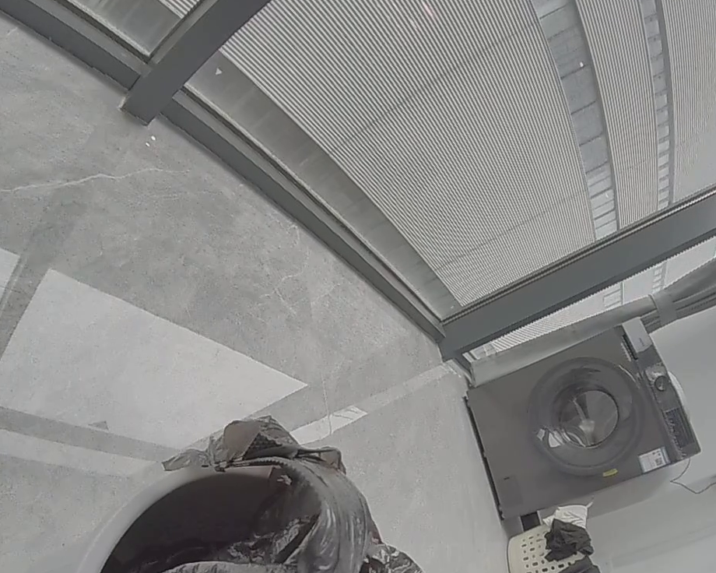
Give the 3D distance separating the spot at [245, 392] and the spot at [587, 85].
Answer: Around 44.9 inches.
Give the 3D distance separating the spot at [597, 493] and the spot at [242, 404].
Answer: Around 55.2 inches.
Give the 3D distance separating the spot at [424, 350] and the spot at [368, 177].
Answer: Around 27.7 inches.
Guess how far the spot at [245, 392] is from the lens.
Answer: 23.3 inches.
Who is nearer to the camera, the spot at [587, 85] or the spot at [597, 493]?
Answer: The spot at [587, 85] is closest.
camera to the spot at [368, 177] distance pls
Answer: Maybe 44.6 inches.
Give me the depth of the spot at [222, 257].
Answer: 28.6 inches or so.
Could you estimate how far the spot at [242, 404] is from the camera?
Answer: Roughly 22.6 inches.
